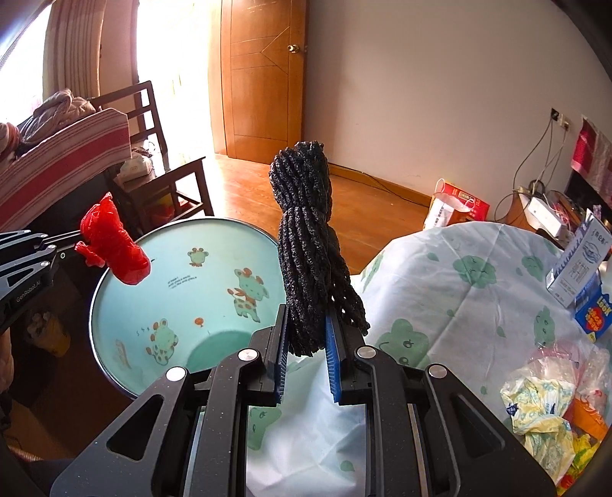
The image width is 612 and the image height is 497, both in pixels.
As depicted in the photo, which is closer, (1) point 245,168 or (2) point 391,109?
(2) point 391,109

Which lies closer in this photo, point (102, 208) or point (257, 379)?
point (257, 379)

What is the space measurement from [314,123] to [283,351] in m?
1.829

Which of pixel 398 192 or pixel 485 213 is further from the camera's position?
pixel 398 192

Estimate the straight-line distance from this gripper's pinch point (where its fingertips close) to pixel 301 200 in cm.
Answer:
6.5

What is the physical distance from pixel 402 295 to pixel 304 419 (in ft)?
0.414

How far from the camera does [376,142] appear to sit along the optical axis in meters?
1.472

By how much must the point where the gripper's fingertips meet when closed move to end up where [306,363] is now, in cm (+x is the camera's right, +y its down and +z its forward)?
(0.2, 5.7, 5.0)

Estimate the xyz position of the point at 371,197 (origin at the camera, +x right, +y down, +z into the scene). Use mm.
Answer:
(471, -368, 1553)

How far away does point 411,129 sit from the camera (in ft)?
4.200

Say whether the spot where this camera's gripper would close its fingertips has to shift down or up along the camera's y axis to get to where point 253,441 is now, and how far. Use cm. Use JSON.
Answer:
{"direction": "down", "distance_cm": 10.6}

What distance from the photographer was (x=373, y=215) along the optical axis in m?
1.398

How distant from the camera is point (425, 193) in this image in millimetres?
1492

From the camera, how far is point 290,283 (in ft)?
0.382

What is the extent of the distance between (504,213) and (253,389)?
183.3 cm

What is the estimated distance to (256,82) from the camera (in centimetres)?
145.2

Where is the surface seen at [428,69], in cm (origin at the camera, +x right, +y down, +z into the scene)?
(77.1, -110.8, 96.5)

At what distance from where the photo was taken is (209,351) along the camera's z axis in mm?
370

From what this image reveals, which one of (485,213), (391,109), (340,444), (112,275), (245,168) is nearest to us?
(340,444)

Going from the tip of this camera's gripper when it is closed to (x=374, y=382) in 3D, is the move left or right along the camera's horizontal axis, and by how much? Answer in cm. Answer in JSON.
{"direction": "right", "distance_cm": 2.1}

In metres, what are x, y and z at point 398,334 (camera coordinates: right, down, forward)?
(0.071, 0.062, 0.157)

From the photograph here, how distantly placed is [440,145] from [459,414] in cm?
163.3

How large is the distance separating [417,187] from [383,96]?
0.676 meters

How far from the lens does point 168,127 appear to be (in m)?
2.524

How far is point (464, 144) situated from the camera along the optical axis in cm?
112.9

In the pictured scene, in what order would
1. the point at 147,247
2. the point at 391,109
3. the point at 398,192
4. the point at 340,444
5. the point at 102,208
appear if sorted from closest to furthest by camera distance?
the point at 340,444, the point at 102,208, the point at 147,247, the point at 391,109, the point at 398,192

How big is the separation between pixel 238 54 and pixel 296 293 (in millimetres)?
2056
